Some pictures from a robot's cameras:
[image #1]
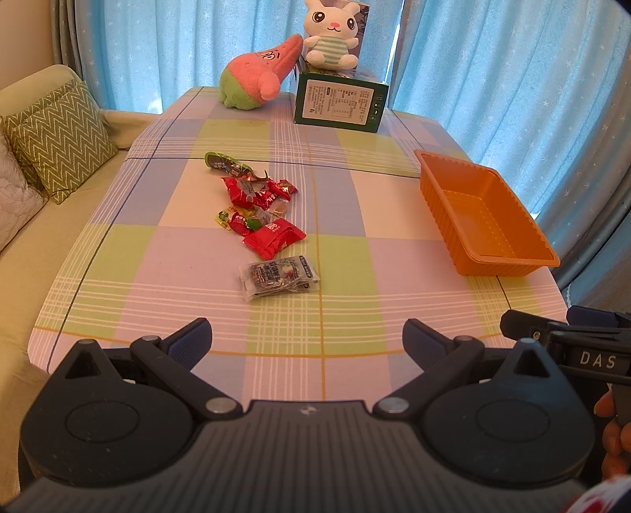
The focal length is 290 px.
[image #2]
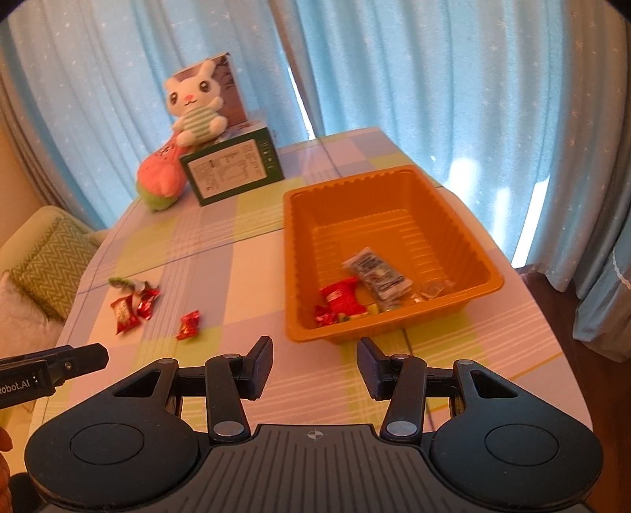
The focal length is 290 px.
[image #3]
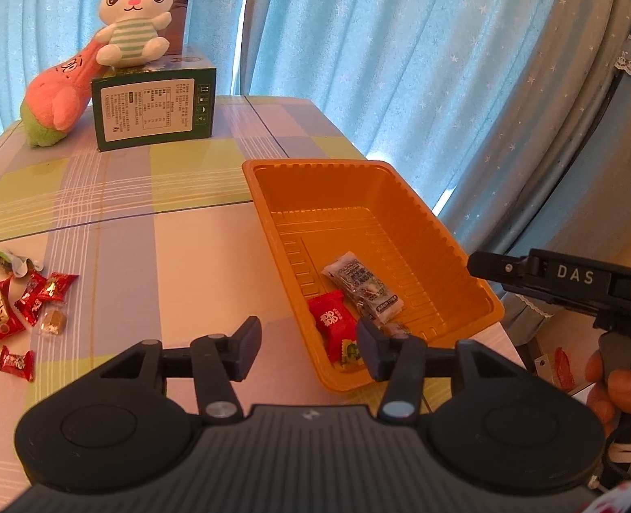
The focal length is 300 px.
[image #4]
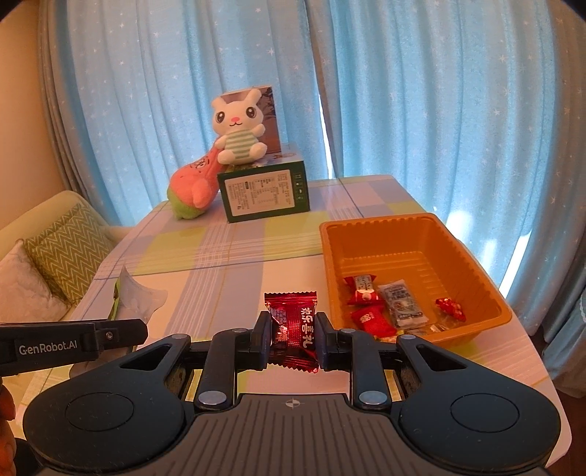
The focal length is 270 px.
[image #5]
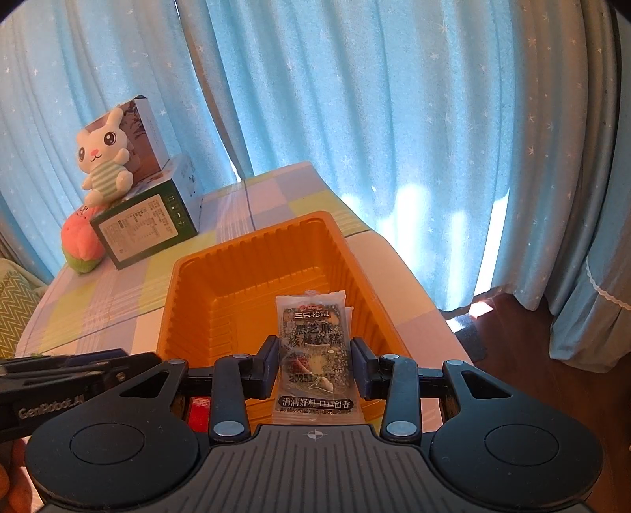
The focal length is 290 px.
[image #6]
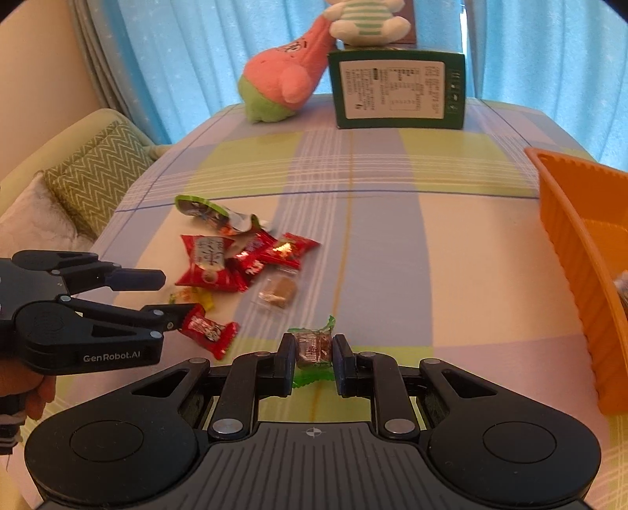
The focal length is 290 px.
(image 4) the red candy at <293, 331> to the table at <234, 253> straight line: 43.4 centimetres
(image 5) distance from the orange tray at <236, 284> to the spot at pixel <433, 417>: 29.2 centimetres
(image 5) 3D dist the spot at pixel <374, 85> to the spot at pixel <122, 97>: 71.9 centimetres
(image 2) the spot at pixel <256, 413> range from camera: 28.2 centimetres
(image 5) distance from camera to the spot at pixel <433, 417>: 20.8 centimetres
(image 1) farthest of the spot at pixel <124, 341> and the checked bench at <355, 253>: The checked bench at <355, 253>
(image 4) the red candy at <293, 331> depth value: 13.7 centimetres
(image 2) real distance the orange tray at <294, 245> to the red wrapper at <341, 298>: 8.7 centimetres
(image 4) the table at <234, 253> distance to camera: 55.3 centimetres
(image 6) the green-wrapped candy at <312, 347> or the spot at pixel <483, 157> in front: The green-wrapped candy at <312, 347>
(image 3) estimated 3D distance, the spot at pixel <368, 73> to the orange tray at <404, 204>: 53.9 centimetres
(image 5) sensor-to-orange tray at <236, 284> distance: 39.3 centimetres
